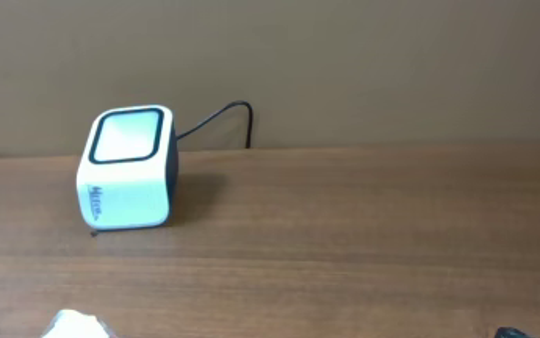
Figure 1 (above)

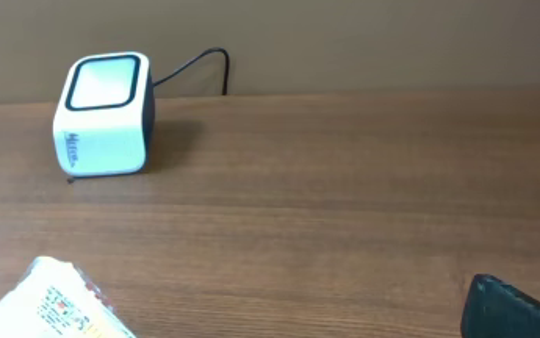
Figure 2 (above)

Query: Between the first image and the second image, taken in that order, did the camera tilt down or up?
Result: down
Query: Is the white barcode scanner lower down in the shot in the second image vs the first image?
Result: no
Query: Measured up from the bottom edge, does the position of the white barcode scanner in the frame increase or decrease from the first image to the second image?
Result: increase
